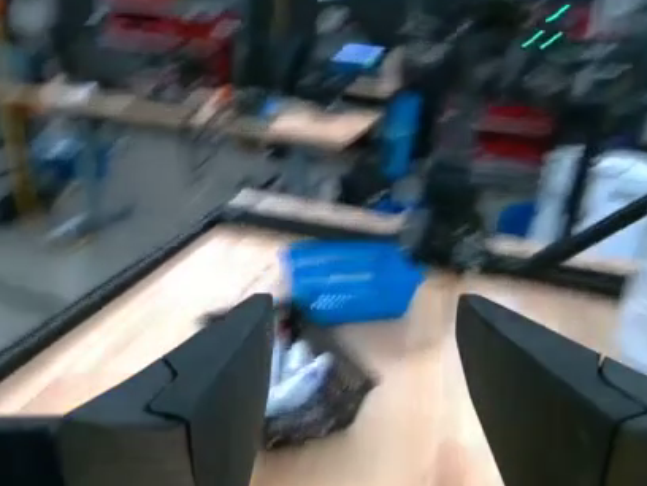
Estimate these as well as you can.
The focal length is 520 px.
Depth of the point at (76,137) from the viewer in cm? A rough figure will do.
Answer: 291 cm
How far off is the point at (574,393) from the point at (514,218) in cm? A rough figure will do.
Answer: 344 cm
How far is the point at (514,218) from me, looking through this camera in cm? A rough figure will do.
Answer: 329 cm
